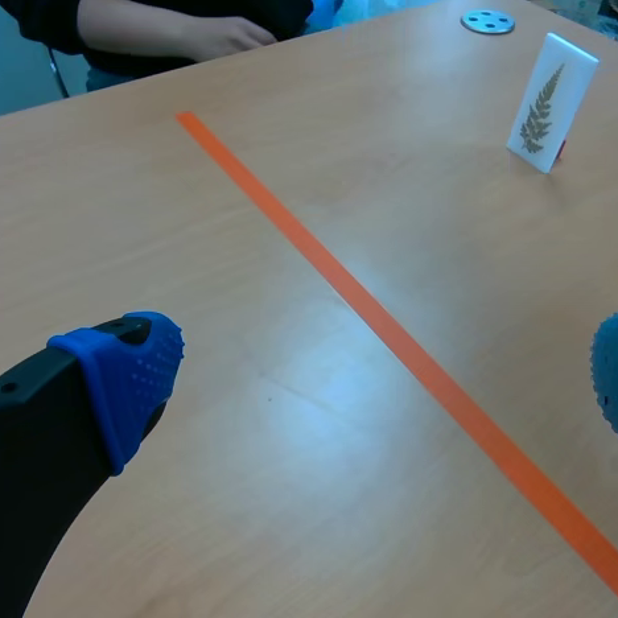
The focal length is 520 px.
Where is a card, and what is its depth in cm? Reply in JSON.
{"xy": [552, 101], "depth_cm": 47.8}
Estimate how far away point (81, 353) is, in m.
0.083
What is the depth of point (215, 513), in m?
0.292
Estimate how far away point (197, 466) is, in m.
0.309
